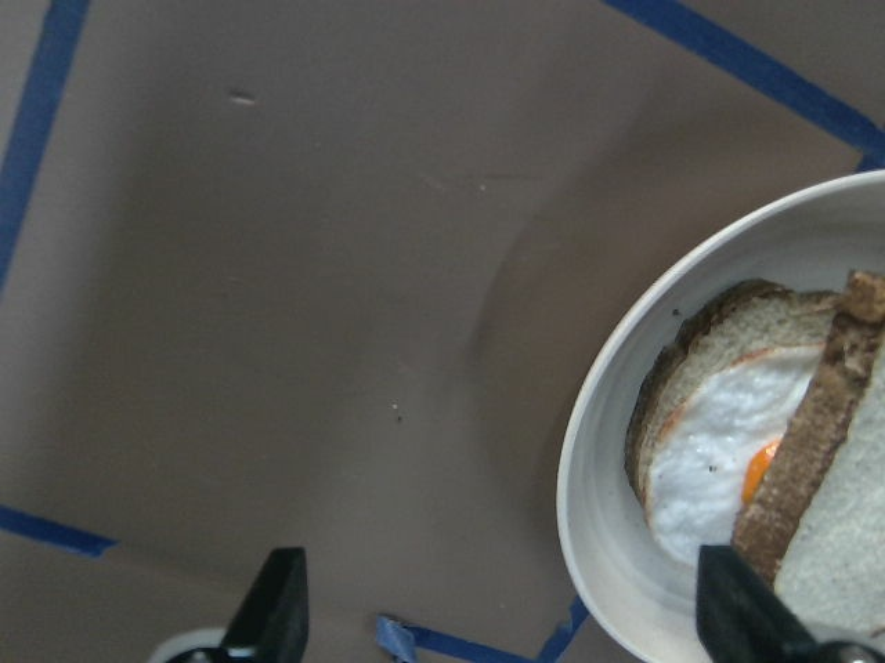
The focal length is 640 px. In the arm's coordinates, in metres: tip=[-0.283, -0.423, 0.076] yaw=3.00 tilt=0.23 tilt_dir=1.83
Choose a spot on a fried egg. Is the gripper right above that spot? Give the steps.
Fried egg: at (739, 410)
Spot straight below the gripper: (464, 432)
Gap right in the image ≈ 0.087 m
Gap up in the image ≈ 0.013 m
Image right, in the arm's axes = (cos(yaw), sin(yaw)) = (cos(3.00), sin(3.00)) = (-0.990, 0.141)
Image up, in the arm's axes = (-sin(yaw), cos(yaw)) = (-0.141, -0.990)
Move = gap right × image right + gap up × image up = 0.087 × (-0.990, 0.141) + 0.013 × (-0.141, -0.990) = (-0.088, -0.001) m
Target = tip + move = (-0.283, -0.423) + (-0.088, -0.001) = (-0.371, -0.424) m
Length of the move = √((-0.088)² + (-0.001)²) = 0.088 m
Lined up (within 0.02 m)? 0.088 ≥ 0.02, so no
